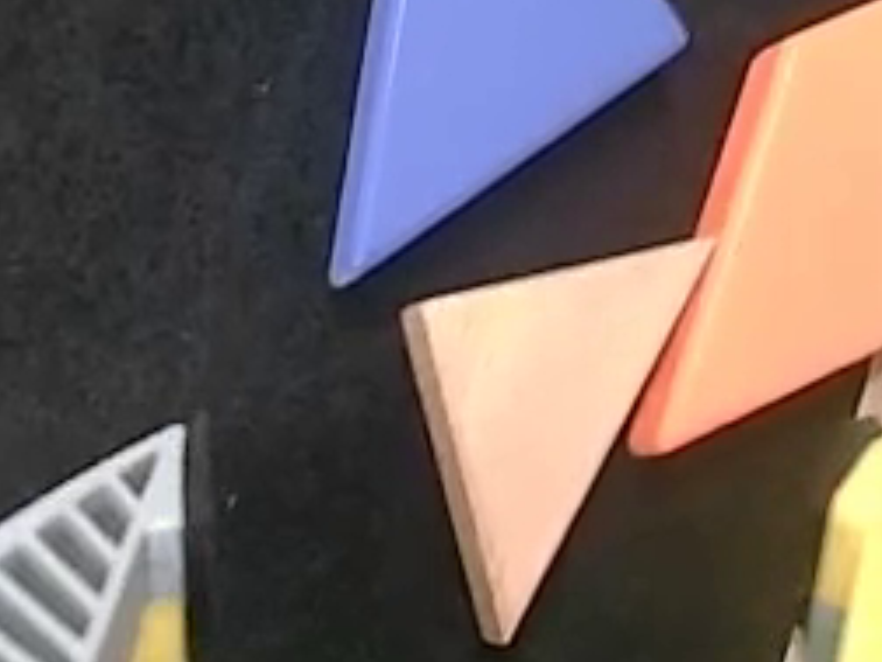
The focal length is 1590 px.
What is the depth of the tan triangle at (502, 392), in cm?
16.8
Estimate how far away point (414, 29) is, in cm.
16.3
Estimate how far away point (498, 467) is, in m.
0.162
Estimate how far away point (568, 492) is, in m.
0.164
